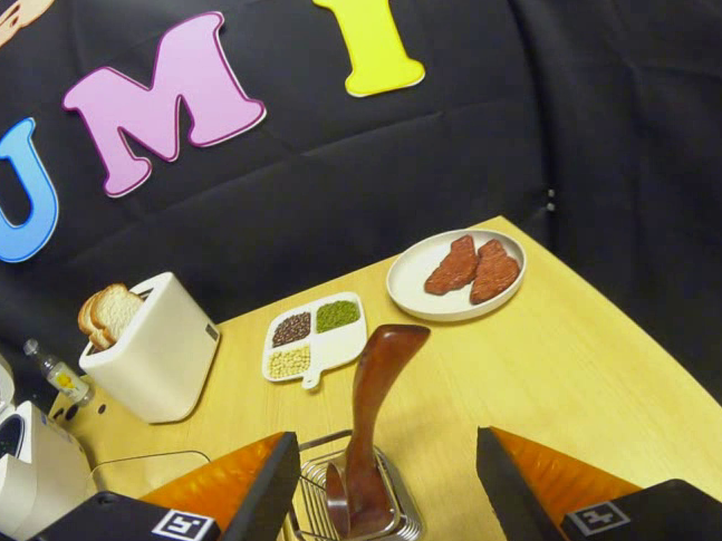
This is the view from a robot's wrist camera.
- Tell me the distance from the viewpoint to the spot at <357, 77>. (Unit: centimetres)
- I'd estimate 57.5 centimetres.
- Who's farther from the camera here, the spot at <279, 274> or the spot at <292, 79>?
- The spot at <279, 274> is the more distant one.
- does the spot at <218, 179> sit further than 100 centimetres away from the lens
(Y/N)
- N
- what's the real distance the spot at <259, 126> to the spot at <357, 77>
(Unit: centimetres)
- Roughly 20.5 centimetres.
